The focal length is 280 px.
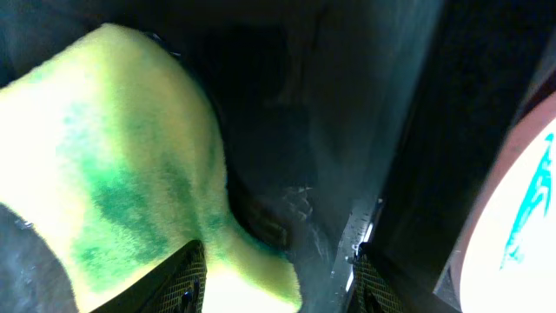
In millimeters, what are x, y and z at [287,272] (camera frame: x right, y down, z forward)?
(3, 47, 116)

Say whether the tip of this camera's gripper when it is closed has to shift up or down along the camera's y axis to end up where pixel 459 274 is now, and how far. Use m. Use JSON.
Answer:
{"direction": "down", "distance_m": 0.021}

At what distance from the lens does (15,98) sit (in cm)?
7.5

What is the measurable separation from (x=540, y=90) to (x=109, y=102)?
6.52 inches

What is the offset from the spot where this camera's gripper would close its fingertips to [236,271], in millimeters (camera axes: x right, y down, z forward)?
(-15, 8, 7)

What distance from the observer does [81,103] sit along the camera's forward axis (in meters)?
0.077

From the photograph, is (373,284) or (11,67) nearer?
(373,284)

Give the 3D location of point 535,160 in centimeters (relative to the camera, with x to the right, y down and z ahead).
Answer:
(12.2, 0.2, 13.4)

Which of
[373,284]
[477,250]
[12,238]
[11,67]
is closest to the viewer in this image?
[373,284]

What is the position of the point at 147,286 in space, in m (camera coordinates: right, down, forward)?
(-0.030, 0.029, 0.063)

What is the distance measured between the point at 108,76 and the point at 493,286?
0.214 meters

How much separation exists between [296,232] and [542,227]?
135mm

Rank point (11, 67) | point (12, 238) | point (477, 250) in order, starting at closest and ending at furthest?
1. point (11, 67)
2. point (12, 238)
3. point (477, 250)

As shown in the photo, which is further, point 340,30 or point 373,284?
point 340,30

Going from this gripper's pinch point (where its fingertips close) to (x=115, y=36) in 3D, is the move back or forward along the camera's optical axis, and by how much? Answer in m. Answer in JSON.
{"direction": "back", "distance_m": 0.019}

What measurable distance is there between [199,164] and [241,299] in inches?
2.17

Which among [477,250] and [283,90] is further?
[477,250]

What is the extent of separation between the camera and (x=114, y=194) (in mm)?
87

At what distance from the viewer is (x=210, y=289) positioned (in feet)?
0.342

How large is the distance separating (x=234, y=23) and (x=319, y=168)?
0.220 ft

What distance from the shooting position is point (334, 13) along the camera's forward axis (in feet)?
0.342

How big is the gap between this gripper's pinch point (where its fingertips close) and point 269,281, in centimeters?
1.9

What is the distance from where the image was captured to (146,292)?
0.061 metres

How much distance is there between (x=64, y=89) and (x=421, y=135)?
0.418 ft

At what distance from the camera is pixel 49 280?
0.127 meters

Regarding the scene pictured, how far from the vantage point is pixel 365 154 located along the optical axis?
0.411 feet

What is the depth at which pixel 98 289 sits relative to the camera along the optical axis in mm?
96
